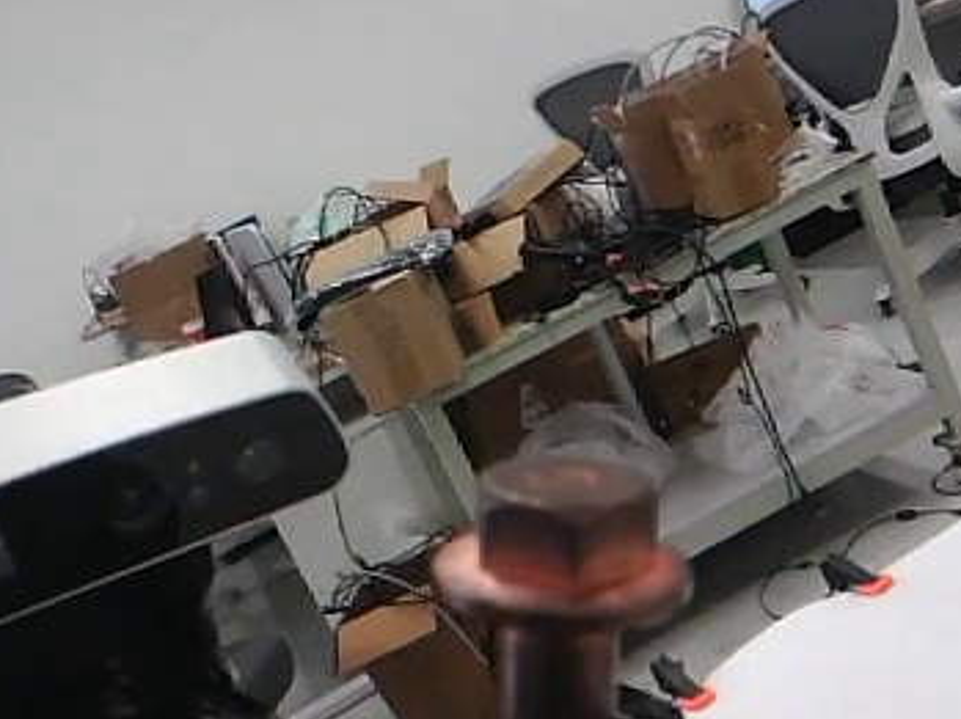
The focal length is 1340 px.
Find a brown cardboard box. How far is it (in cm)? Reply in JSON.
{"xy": [395, 340], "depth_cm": 222.7}
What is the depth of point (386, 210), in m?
2.80
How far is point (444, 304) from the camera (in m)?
2.28
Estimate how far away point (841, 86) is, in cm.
326.2
